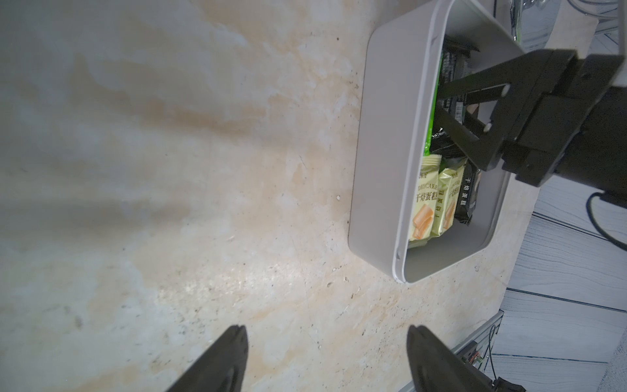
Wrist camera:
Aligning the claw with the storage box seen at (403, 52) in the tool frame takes 5.4 cm to the right and 10.6 cm up.
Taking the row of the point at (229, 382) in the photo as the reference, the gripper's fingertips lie above it.
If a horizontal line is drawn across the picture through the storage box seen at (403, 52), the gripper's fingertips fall below it.
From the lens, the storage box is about 14.0 cm away.
